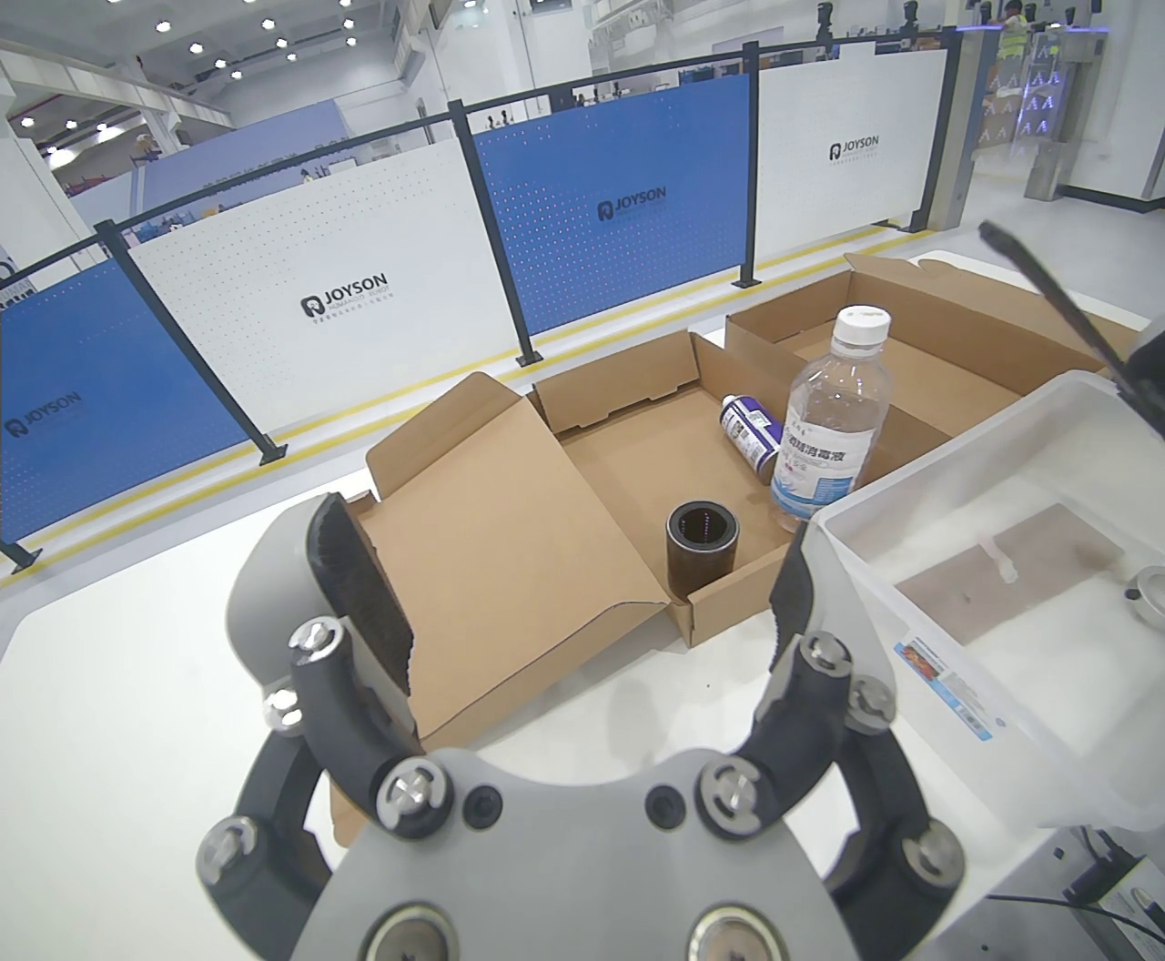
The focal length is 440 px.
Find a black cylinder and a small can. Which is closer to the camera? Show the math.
Black cylinder: at (702, 529), depth ~ 32.5 cm
Small can: at (746, 421), depth ~ 42.5 cm
Depths: 32.5 < 42.5
Answer: black cylinder
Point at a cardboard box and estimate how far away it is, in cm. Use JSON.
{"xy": [972, 341], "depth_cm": 47.0}
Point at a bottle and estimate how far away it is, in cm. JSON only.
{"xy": [839, 401], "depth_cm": 28.1}
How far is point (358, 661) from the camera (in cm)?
8.1
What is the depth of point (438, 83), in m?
2.38
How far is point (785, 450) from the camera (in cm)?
33.5
